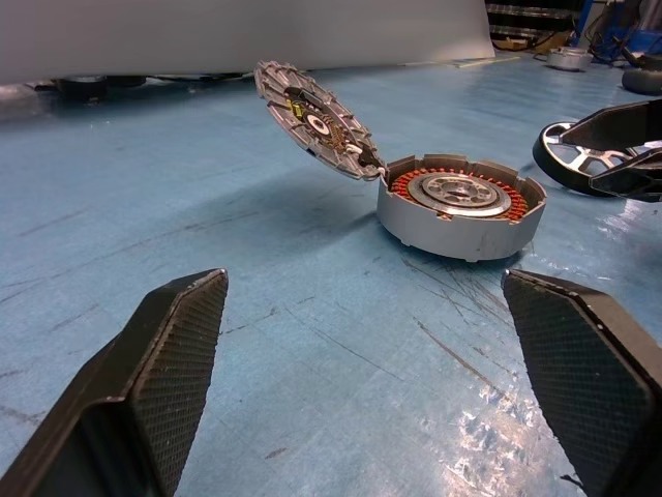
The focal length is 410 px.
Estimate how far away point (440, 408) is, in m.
0.144
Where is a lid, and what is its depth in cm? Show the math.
Location: (308, 111)
Endpoints: (260, 62), (373, 179)
Size in pixels = √((373 - 260)² + (179 - 62)²) = 163 px
Real size ≈ 9.0 cm
Depth = focal length × real size / size in pixels = 410 × 9.0 / 163 = 22.6 cm
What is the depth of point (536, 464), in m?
0.129
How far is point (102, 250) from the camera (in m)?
0.219
